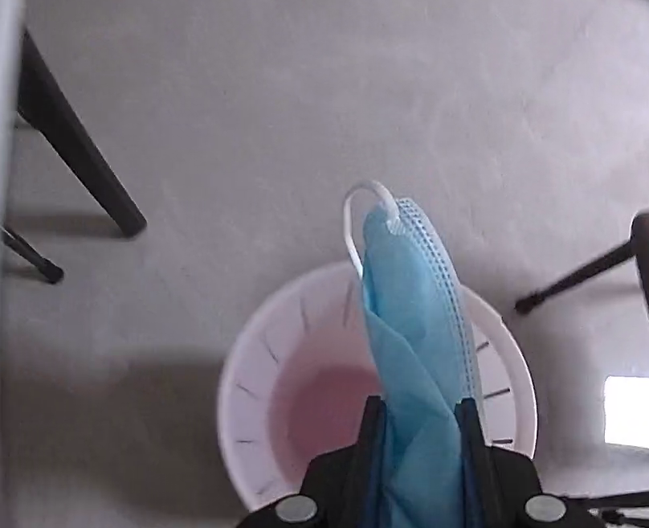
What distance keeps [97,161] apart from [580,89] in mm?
1249

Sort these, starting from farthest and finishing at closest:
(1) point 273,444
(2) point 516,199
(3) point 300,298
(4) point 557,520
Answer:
(2) point 516,199 → (1) point 273,444 → (3) point 300,298 → (4) point 557,520

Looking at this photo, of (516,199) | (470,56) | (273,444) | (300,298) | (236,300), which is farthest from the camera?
(470,56)

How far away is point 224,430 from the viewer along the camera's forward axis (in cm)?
36.6

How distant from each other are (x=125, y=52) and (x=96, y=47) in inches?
3.96

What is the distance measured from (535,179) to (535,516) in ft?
3.771

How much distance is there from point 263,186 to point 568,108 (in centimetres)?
84.9

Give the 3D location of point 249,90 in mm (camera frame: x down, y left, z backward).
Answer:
(-407, 188, -1112)

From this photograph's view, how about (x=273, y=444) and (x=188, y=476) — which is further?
(x=188, y=476)

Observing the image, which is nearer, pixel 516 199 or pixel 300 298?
pixel 300 298

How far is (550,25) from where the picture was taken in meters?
1.328

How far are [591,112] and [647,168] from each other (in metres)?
0.226

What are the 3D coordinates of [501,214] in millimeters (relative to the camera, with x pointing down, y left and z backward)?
(-115, -388, -1042)

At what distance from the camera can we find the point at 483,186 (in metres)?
1.066

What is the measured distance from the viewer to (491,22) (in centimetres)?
129.3

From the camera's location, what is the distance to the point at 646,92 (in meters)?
1.277

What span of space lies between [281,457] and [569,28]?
1533 millimetres

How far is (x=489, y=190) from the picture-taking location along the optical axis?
1062 mm

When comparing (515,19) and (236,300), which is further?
(515,19)

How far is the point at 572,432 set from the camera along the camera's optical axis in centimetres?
86.6

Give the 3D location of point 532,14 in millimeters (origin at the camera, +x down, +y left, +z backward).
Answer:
(-816, -625, -1337)

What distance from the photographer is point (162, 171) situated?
1.016 metres

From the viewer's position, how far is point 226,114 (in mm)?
1081
